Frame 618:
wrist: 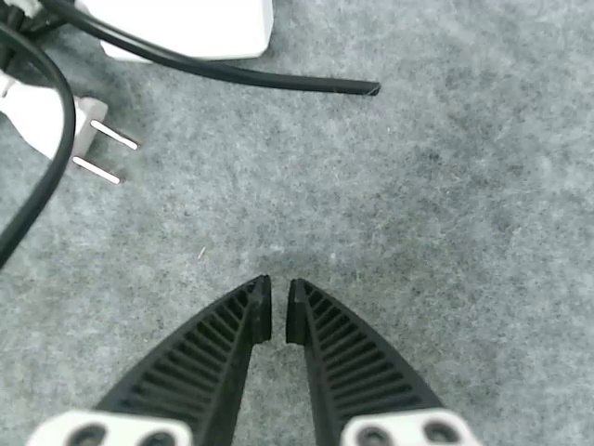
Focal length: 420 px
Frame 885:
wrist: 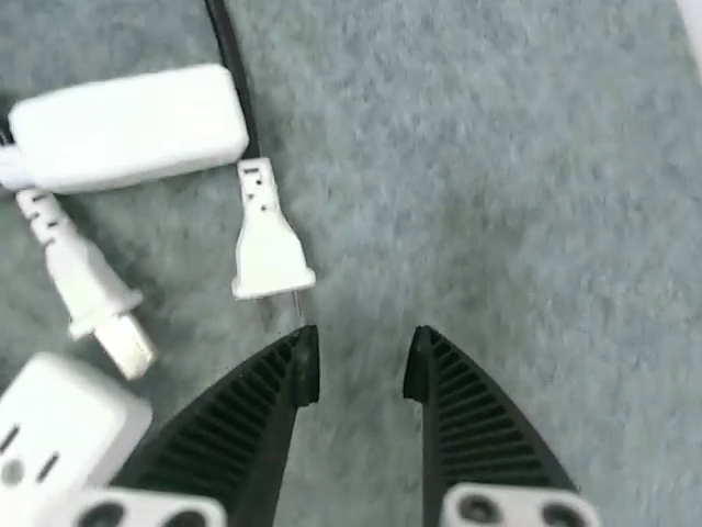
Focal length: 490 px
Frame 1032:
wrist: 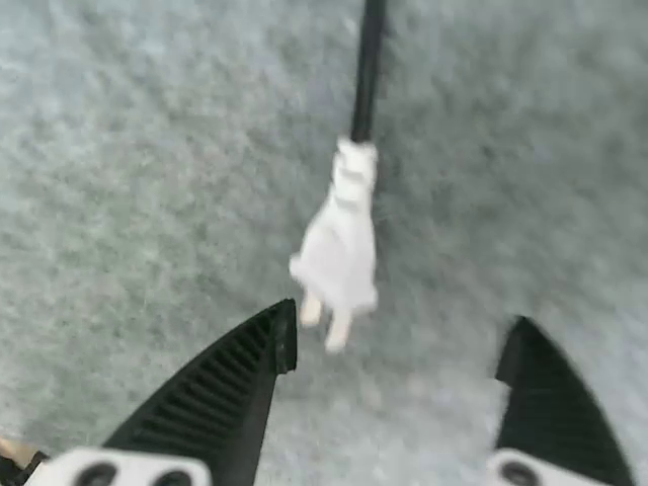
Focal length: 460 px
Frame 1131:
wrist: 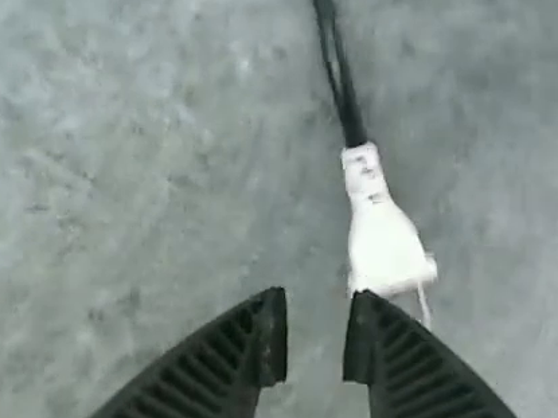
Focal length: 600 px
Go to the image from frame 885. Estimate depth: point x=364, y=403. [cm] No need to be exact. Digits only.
18
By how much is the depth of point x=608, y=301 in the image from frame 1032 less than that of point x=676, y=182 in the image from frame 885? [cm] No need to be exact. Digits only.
11
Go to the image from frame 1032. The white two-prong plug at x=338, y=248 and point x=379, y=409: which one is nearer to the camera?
white two-prong plug at x=338, y=248
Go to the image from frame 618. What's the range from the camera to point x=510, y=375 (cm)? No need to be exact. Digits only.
14
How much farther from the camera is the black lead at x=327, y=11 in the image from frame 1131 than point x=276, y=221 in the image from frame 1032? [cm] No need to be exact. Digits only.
4
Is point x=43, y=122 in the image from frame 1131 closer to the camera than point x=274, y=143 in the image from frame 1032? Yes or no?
No.
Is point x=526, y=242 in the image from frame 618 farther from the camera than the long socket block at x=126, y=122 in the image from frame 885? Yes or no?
Yes.
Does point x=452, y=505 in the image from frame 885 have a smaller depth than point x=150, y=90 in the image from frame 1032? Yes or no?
Yes.
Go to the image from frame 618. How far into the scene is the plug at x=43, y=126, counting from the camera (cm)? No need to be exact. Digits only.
12
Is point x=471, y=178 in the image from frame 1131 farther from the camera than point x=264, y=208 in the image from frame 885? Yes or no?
Yes.
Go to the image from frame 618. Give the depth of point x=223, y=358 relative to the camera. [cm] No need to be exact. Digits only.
10
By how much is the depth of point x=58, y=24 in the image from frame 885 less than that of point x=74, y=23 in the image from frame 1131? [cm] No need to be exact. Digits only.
3
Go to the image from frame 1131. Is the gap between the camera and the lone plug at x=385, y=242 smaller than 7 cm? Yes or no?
No.
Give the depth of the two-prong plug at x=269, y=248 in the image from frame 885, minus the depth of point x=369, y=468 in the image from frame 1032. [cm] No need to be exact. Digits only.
-4
